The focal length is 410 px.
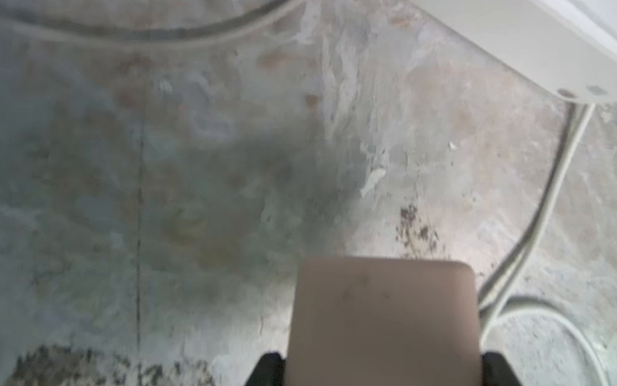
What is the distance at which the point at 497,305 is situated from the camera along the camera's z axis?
0.491 feet

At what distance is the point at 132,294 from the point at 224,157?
1.87 inches

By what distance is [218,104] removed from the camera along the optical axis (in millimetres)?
134

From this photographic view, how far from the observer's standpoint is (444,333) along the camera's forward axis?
90mm

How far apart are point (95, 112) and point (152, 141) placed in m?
0.017

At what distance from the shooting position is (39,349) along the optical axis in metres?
0.141

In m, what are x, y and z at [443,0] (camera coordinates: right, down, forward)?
(0.042, -0.055, 0.116)

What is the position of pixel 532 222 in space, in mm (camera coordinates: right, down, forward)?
(87, 11, 150)

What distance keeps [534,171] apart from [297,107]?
93 millimetres

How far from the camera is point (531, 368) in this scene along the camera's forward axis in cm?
15.9

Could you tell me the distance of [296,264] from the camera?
5.66 inches

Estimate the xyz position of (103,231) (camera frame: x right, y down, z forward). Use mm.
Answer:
(-60, 10, 137)

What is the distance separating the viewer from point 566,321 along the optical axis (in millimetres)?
152

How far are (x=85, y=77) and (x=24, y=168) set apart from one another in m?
0.030

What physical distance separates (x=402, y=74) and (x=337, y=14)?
2.9cm

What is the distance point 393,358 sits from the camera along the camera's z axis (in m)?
0.091

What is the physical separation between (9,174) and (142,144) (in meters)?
0.035

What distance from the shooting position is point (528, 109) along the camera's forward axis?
14.3 cm
